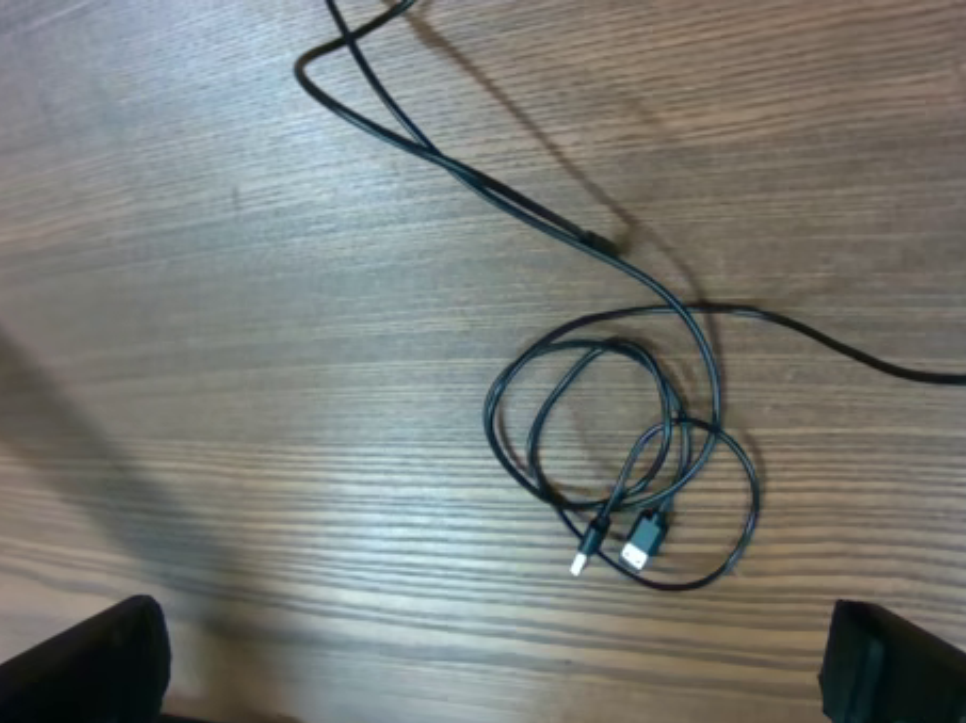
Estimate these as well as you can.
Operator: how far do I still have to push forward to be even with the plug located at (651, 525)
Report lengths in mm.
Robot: 193 millimetres.
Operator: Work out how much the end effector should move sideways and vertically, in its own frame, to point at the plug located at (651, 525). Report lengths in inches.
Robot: Right by 2.5 inches, then down by 4.8 inches.
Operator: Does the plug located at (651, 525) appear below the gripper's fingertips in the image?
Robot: No.
